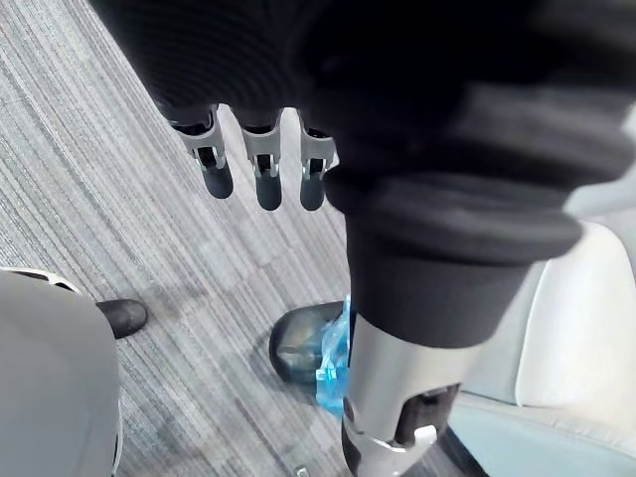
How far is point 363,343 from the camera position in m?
0.075

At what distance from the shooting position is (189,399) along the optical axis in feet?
1.838

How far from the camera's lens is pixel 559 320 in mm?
628

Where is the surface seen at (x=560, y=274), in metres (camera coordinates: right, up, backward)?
(0.556, -0.063, -0.703)

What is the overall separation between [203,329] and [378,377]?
1.919ft

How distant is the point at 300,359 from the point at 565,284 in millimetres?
619

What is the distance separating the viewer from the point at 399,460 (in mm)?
91

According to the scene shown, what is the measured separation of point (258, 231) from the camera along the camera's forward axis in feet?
2.223

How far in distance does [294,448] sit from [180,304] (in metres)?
0.401

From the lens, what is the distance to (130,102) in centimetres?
57.3

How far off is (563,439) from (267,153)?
2.255 feet

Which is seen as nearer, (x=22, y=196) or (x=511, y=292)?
(x=511, y=292)

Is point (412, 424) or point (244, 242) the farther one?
point (244, 242)

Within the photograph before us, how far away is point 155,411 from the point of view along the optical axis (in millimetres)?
530

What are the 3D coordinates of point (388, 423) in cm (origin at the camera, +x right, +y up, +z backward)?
(1.7, -4.9, -8.3)

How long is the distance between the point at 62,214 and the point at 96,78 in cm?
26.4

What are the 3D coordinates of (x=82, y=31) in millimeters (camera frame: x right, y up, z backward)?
(-450, 404, -548)

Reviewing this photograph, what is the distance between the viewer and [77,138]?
522mm

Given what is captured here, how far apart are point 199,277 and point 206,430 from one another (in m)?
0.290

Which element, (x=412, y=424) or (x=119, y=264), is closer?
(x=412, y=424)

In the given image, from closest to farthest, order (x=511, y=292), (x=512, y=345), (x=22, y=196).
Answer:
1. (x=511, y=292)
2. (x=22, y=196)
3. (x=512, y=345)

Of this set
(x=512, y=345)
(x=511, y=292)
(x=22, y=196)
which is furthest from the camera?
(x=512, y=345)

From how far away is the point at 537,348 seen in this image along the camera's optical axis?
61.4 cm
